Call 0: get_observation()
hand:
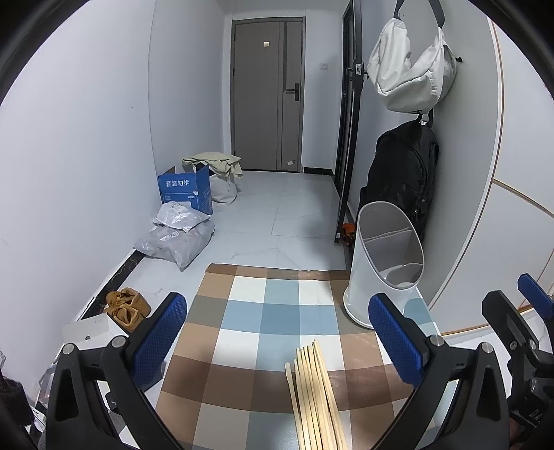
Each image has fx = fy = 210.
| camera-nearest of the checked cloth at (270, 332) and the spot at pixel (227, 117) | The checked cloth at (270, 332). |
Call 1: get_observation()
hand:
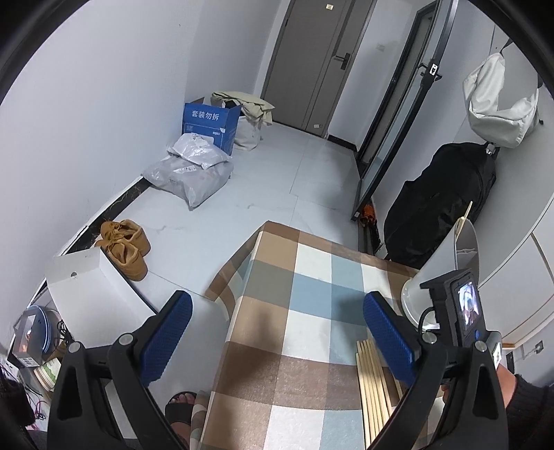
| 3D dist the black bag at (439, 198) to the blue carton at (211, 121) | 113.5 cm. |
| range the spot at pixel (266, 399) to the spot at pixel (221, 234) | 76.9 cm. |
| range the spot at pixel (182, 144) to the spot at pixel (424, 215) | 114.7 cm. |
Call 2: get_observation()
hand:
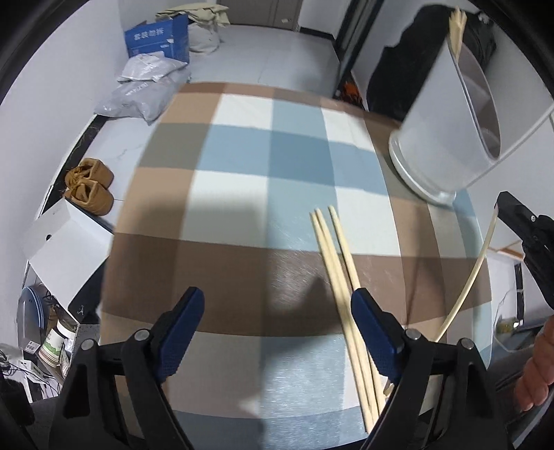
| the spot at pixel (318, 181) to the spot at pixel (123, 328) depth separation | 7.3 cm. |
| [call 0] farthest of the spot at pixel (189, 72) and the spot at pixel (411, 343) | The spot at pixel (189, 72). |
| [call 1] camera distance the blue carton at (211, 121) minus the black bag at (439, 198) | 57.2 cm. |
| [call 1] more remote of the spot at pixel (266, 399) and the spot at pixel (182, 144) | The spot at pixel (182, 144). |
